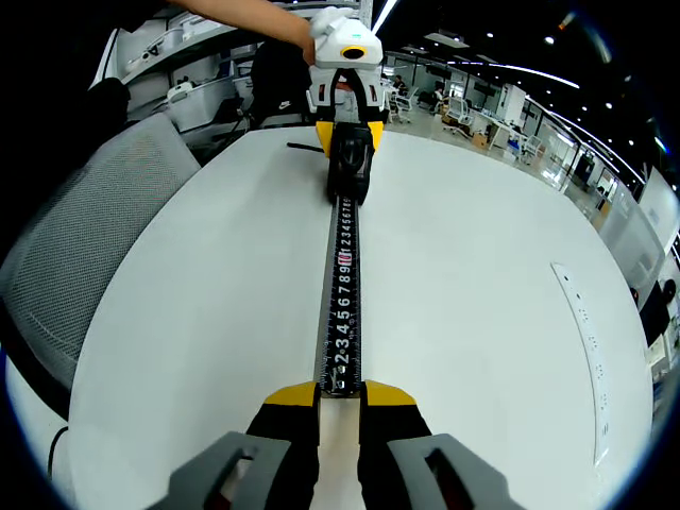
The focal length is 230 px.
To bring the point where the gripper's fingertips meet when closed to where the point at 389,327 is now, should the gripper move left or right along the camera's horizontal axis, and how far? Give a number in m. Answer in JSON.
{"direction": "right", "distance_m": 0.031}

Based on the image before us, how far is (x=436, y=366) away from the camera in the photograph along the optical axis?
5.60 inches

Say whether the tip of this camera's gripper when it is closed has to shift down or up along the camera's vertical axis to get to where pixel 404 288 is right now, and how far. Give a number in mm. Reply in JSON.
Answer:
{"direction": "up", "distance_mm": 47}

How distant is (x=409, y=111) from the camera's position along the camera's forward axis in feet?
11.875

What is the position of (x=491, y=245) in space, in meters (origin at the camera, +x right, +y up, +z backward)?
(0.181, 0.031, -0.229)

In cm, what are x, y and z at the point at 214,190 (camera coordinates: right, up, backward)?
(-18.1, 11.4, -26.5)

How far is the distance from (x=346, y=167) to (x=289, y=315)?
152 mm

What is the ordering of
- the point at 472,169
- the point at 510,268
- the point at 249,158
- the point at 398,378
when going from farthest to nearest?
the point at 472,169 → the point at 249,158 → the point at 510,268 → the point at 398,378

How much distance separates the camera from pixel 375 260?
200 mm

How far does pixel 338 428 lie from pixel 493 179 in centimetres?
50.4

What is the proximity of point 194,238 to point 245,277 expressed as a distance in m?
0.092

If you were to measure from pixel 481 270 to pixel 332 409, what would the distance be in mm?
193

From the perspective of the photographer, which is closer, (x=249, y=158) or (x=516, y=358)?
(x=516, y=358)

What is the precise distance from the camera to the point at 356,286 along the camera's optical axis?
6.21 inches

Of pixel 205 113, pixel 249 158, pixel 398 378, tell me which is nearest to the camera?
pixel 398 378

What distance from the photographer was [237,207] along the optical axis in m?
0.240

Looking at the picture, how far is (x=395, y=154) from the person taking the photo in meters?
0.365

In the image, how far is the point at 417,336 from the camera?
0.157m

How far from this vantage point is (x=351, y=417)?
4.68 inches

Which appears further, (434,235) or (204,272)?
(434,235)

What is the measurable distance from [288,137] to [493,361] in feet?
1.654

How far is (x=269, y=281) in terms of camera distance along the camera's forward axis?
0.587ft

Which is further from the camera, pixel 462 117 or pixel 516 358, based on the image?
pixel 462 117

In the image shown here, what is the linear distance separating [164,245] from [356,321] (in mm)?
228

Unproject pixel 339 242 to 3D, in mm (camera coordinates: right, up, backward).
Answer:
(-3, 23, -185)

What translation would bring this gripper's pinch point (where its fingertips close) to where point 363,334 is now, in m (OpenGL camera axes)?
(0.011, 0.017, -0.031)

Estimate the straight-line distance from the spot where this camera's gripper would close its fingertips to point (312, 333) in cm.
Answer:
4.2
